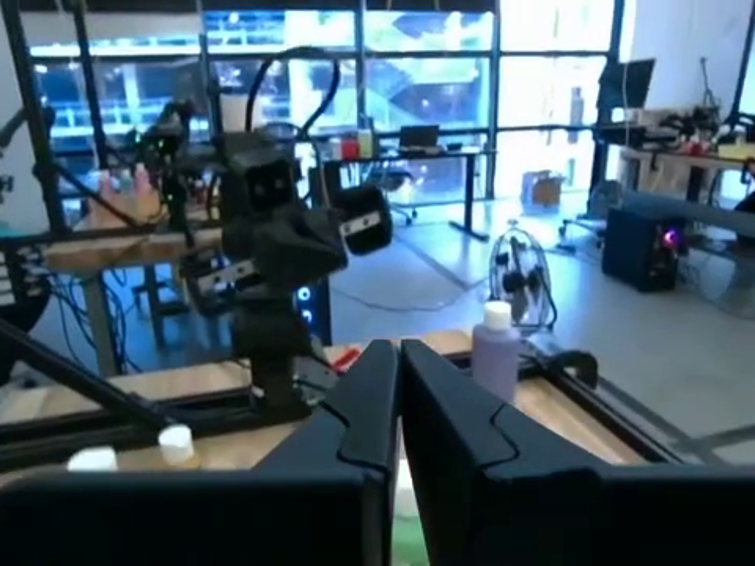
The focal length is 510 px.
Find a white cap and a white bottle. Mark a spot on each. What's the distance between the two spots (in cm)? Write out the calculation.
White cap: at (175, 437), depth ≈ 44.1 cm
White bottle: at (95, 458), depth ≈ 31.8 cm
Gap in the image plane ≈ 2.6 cm
Depth gap = 44.1 - 31.8 = 12.3 cm
Straight-line distance = sqrt(gap in the image plane^2 + depth gap^2) = sqrt(2.6^2 + 12.3^2) = 12.6 cm
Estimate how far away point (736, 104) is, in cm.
347.1
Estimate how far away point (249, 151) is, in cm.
43.0
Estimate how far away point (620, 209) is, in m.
3.304
